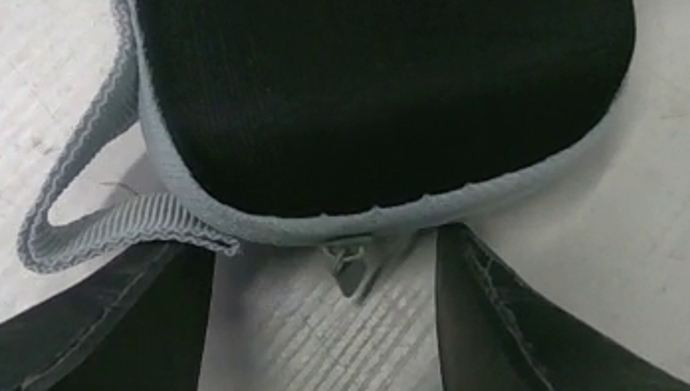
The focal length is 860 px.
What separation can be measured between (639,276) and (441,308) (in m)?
0.04

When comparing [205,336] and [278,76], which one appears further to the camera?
[205,336]

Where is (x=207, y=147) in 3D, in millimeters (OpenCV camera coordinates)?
(-19, -7, 117)

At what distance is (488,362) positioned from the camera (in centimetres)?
9.1

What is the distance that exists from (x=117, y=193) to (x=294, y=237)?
0.05 metres

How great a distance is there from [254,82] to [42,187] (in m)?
0.06

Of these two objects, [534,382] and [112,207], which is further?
[112,207]

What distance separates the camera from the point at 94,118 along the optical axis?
0.15 metres

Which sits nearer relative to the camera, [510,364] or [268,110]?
[510,364]

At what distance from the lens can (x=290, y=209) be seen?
12.3cm

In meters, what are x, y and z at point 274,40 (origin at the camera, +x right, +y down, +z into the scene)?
(-0.010, -0.021, 0.117)

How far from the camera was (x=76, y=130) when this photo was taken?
167mm

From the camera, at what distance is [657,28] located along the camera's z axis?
16.0 cm

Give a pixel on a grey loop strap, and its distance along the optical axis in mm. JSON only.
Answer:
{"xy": [88, 229], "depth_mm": 153}

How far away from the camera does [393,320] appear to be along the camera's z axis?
0.501 ft

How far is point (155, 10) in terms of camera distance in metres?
0.12

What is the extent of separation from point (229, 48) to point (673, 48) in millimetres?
88

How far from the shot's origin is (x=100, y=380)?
3.49 inches
